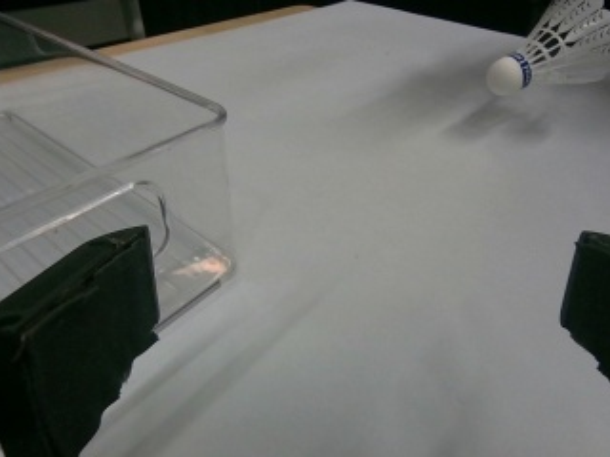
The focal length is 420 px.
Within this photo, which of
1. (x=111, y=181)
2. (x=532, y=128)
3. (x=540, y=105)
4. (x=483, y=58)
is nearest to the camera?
(x=111, y=181)

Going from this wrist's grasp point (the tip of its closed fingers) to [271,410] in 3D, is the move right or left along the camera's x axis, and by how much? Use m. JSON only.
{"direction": "left", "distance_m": 0.026}

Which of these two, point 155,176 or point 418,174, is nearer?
point 155,176

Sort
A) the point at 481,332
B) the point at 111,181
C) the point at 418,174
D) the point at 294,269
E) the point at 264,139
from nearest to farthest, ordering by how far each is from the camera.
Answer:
the point at 111,181 < the point at 481,332 < the point at 294,269 < the point at 418,174 < the point at 264,139

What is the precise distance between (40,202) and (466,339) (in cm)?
15.9

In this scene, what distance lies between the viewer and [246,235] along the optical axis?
217 millimetres

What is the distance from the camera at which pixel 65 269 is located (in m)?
0.07

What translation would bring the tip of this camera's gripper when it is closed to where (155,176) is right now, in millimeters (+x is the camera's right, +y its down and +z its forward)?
(-61, -24, 19)

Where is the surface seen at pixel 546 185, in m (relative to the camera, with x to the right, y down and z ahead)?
(0.158, -0.028, 0.264)

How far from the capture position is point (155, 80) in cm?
16.9

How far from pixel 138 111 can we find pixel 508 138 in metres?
0.26

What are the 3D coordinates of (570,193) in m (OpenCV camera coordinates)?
(0.171, -0.023, 0.258)

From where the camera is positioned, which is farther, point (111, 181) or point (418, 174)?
point (418, 174)

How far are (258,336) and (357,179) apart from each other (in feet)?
0.42

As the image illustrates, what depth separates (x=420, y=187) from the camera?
0.840 ft

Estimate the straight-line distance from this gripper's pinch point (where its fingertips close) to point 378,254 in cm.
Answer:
9.9

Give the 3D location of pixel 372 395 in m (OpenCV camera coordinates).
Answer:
(0.025, 0.062, 0.153)

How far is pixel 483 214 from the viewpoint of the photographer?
238 millimetres

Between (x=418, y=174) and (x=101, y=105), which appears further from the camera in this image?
(x=418, y=174)

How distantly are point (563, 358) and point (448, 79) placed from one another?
310 millimetres

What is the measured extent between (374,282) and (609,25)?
0.811 ft

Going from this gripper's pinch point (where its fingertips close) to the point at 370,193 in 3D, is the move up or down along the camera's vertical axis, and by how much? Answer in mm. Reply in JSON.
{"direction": "up", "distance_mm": 29}

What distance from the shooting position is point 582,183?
10.53 inches

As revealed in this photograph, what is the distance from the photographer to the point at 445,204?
0.24m

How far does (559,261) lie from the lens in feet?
0.69

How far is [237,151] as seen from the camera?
11.09 inches

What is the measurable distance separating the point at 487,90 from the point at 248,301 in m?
0.33
